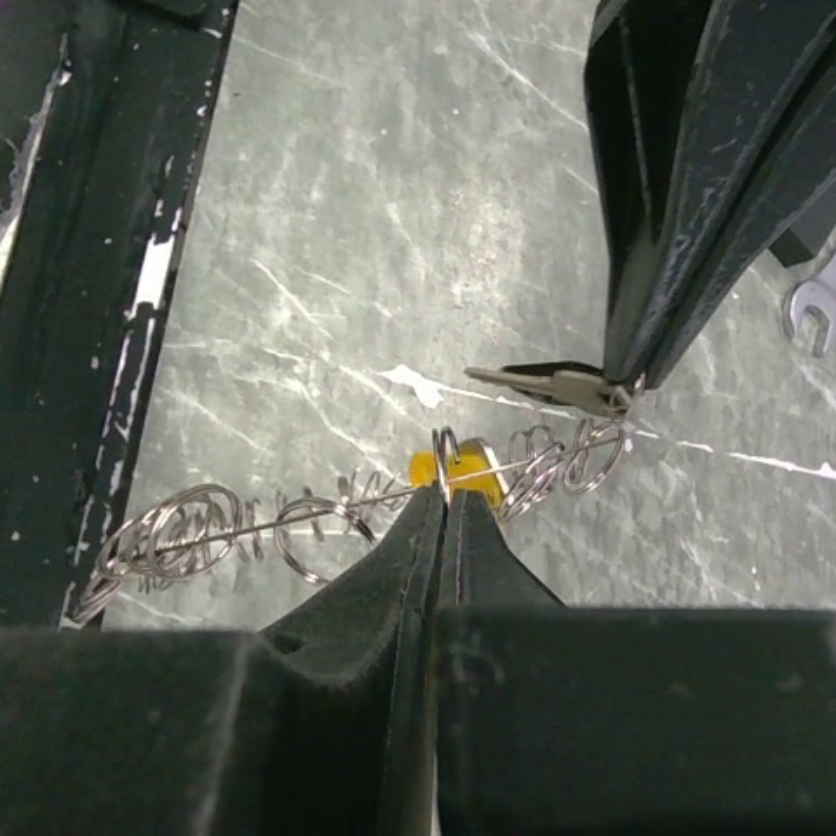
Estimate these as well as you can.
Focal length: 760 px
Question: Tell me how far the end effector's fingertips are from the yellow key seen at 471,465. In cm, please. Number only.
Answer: 24.2

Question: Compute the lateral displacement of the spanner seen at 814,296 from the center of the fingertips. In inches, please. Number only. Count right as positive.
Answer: +8.9

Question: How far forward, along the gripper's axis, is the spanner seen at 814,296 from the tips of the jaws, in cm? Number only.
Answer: 30.2

